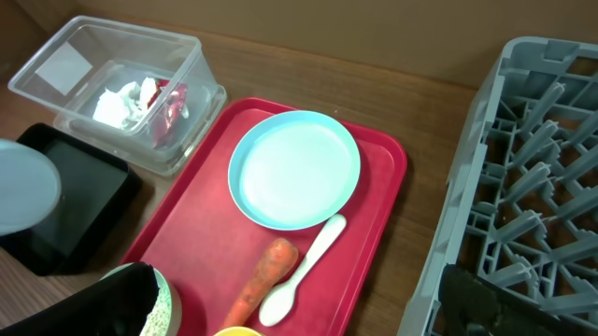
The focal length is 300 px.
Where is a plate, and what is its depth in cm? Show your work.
Position in the image: (295, 162)
Opposite edges: (229, 170), (359, 170)
Size in the image = 359 - 229 = 130 px
True size ≈ 18.2 cm
Distance from the camera = focal length · true size / size in the image = 300 · 18.2 / 130 = 42.0 cm
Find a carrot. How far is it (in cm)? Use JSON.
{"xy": [278, 258], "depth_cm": 34.3}
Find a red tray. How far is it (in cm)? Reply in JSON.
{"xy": [200, 242], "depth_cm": 41.2}
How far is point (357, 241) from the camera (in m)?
0.373
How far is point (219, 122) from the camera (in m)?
0.491
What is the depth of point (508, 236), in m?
0.312
